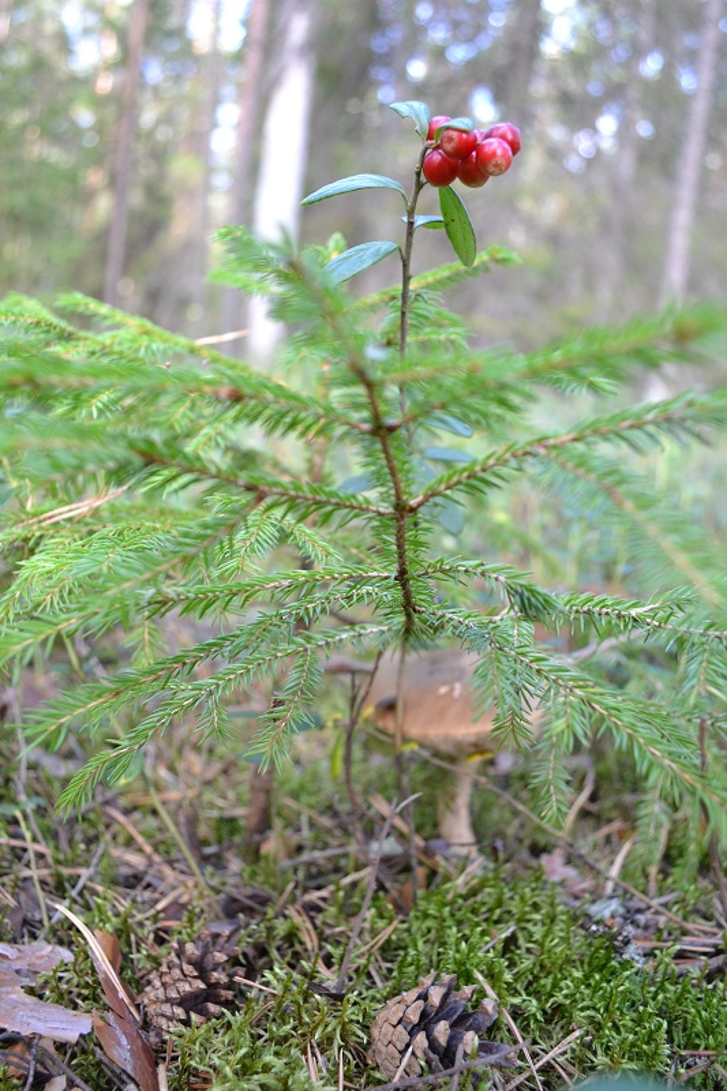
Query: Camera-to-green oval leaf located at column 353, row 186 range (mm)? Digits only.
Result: 223
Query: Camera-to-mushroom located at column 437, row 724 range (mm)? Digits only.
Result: 288
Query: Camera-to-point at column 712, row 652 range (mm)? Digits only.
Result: 212
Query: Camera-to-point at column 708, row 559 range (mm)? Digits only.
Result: 169
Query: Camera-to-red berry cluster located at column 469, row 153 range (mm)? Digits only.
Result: 207
